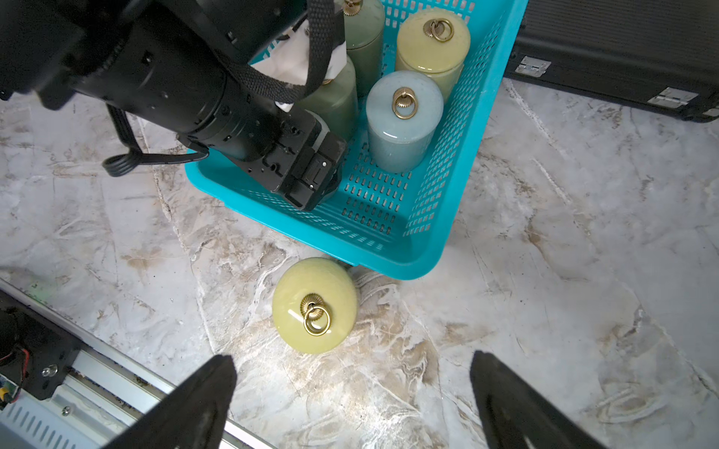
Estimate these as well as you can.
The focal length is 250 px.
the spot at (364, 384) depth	295 millimetres
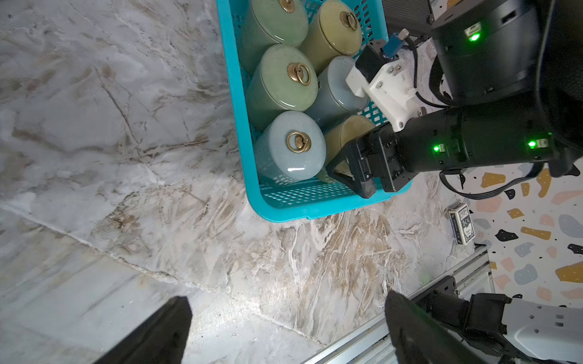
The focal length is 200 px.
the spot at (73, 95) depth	224 millimetres
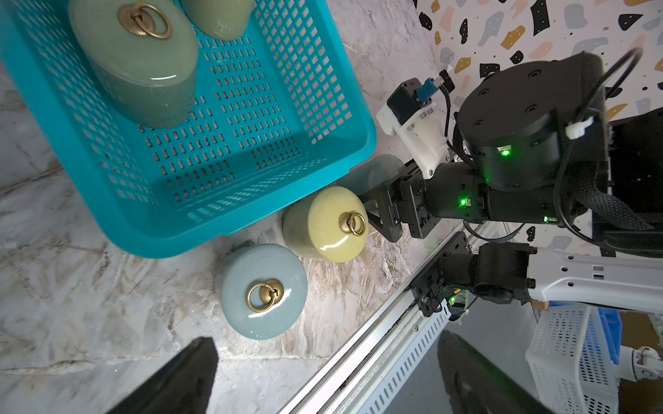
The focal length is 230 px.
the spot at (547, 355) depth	566 millimetres
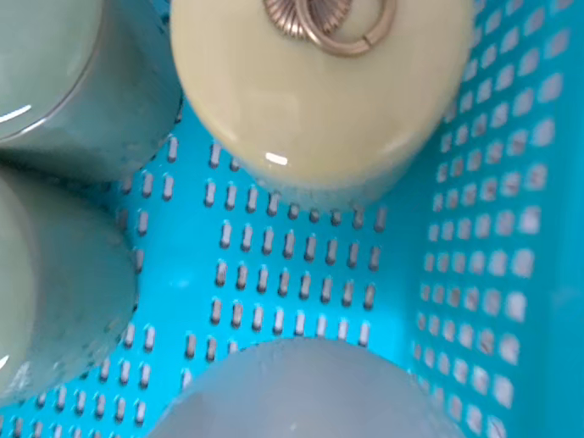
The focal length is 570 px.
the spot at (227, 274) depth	239 millimetres
